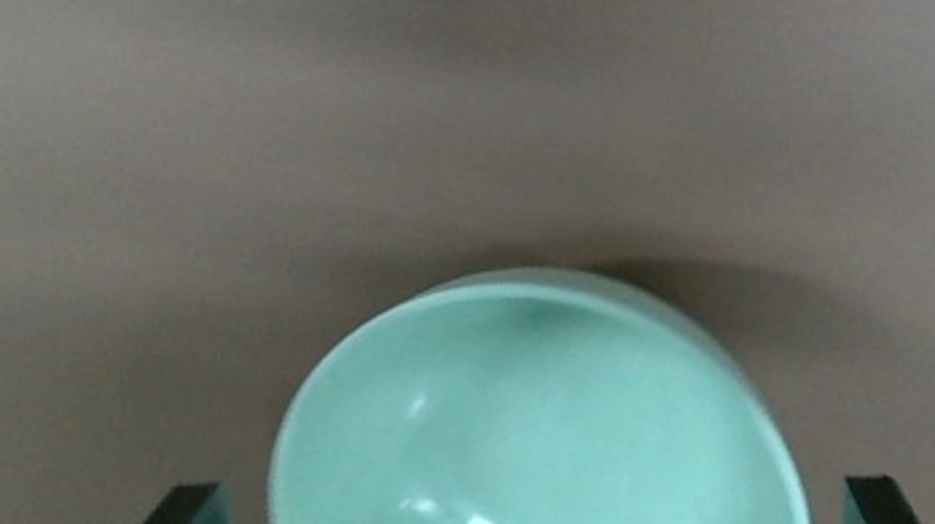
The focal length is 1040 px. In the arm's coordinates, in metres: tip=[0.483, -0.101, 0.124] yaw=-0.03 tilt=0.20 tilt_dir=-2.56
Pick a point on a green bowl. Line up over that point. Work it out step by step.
Green bowl: pixel (538, 514)
Going straight down, the gripper lands at: (639, 232)
Gap right in the picture ≈ -0.028 m
Gap up in the picture ≈ -0.084 m
Picture right, in the arm's axes = (cos(yaw), sin(yaw)) = (cos(-0.03), sin(-0.03)) = (1.000, -0.030)
Picture up, in the arm's axes = (-sin(yaw), cos(yaw)) = (0.030, 1.000)
Move = gap right × picture right + gap up × picture up = -0.028 × (1.000, -0.030) + (-0.084) × (0.030, 1.000) = (-0.031, -0.083) m
New position = tip + move = (0.483, -0.101) + (-0.031, -0.083) = (0.452, -0.184) m
Length of the move = √((-0.031)² + (-0.083)²) = 0.089 m
Lined up before moving (within 0.02 m)? 0.089 ≥ 0.02, so no
